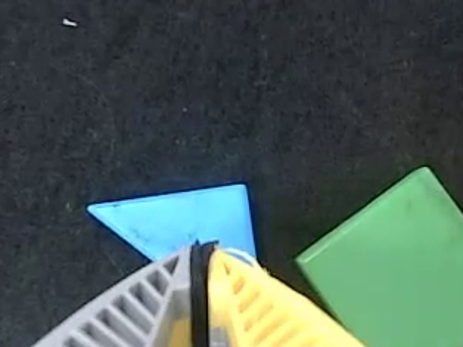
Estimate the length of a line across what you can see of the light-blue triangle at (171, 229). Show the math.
True size ≈ 2.8 cm
Opposite edges: (119, 237), (250, 219)
Size in pixels = sqrt((250 - 119)^2 + (237 - 219)^2) = 132 px
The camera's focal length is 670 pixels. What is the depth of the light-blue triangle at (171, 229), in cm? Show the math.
Depth = focal length * true size / size in pixels = 670 * 2.8 / 132 = 14.2 cm
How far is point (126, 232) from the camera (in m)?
0.142
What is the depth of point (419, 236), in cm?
14.2
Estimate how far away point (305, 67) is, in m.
0.154
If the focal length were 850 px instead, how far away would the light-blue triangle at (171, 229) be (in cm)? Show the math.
Depth = focal length * true size / size in pixels = 850 * 2.8 / 132 = 18.0 cm
